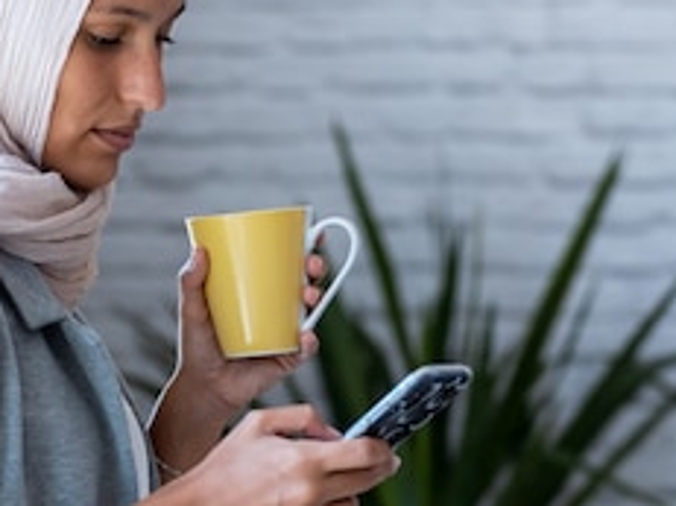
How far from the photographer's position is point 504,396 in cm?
402

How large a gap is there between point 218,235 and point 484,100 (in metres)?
2.52

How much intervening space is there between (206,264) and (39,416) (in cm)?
19

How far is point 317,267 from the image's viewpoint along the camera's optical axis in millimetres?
1898

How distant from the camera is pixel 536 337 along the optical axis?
3989mm

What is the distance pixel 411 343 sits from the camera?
4163mm

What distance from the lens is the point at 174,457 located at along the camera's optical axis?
206 centimetres

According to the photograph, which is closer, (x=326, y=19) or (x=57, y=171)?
(x=57, y=171)

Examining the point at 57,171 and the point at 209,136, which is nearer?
the point at 57,171

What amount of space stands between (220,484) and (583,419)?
241 centimetres

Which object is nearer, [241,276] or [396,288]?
[241,276]

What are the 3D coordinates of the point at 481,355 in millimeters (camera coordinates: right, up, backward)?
(227, -162, -4053)

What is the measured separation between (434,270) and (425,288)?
0.11 feet

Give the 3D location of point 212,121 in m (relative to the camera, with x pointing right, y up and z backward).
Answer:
(-0.21, 0.22, -4.35)

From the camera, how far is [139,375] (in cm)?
422

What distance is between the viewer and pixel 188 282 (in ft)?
6.24

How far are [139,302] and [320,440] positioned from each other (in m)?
2.65

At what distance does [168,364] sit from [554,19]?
88 cm

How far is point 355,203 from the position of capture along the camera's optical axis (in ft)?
13.6

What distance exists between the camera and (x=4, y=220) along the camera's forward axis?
177 cm

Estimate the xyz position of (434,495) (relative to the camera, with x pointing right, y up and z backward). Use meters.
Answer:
(0.15, -0.37, -3.89)
